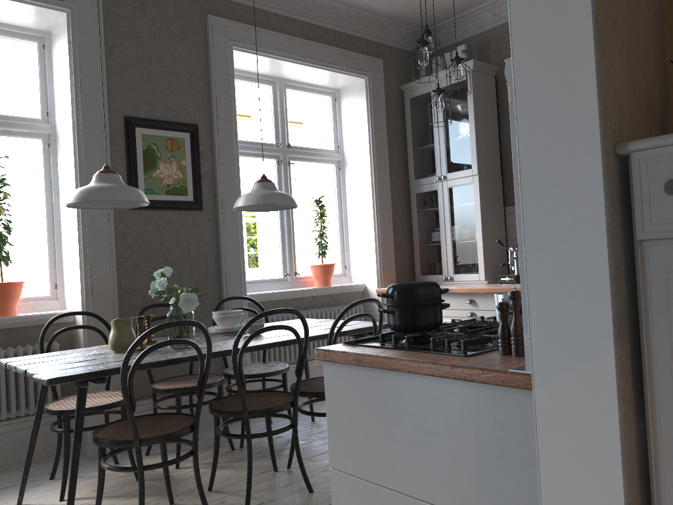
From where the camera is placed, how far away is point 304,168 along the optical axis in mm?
9721

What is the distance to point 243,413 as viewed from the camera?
2679 millimetres

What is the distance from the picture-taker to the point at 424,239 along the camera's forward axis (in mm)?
5428

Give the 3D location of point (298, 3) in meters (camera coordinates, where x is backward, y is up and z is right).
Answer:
(-4.79, 2.05, -0.52)

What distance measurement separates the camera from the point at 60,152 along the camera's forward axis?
151 inches

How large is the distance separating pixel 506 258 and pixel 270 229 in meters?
4.92

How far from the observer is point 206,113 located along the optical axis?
4233 mm

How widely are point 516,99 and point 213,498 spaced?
247 centimetres

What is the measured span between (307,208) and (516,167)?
339 inches

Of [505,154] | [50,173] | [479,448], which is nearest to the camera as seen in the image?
[479,448]

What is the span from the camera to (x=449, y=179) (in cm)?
518

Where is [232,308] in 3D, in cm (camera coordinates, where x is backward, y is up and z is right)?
(-426, -41, -94)

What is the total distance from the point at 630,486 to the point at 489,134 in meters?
4.34

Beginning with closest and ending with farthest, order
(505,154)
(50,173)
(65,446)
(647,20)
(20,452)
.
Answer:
1. (647,20)
2. (65,446)
3. (20,452)
4. (50,173)
5. (505,154)

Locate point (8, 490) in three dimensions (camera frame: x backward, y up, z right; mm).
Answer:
(-3100, -1269, -1878)

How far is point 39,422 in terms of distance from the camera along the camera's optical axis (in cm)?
290

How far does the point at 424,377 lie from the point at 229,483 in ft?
6.52

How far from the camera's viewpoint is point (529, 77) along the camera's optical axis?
3.73 ft

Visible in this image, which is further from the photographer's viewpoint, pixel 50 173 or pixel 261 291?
pixel 261 291

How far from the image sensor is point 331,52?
5.01m

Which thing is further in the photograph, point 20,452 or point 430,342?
point 20,452

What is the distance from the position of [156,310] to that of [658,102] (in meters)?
3.43

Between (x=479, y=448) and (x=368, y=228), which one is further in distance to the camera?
(x=368, y=228)
